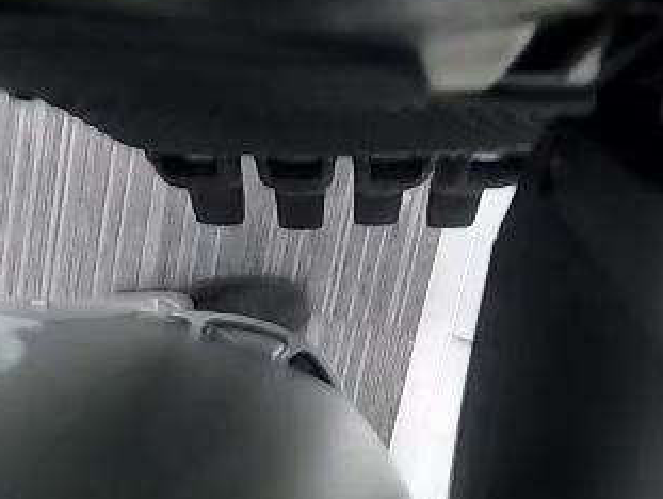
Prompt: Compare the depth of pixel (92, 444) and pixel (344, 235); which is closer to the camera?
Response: The closer one is pixel (92, 444).

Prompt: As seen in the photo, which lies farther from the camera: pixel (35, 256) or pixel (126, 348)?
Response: Pixel (35, 256) is more distant.

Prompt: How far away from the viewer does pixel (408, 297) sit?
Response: It's roughly 25.5 in from the lens.

